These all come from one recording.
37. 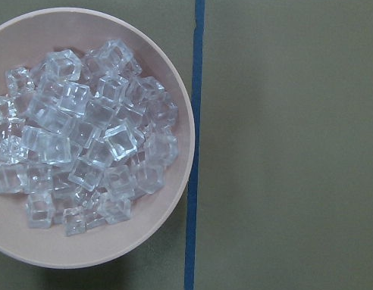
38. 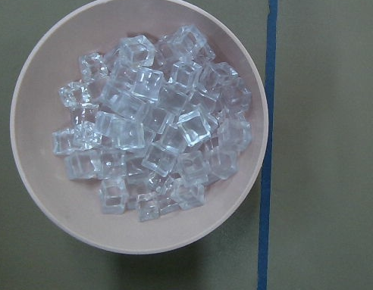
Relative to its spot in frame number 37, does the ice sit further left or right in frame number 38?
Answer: Right.
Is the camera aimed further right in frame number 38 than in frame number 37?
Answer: No.
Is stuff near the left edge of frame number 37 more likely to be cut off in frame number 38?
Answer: No.
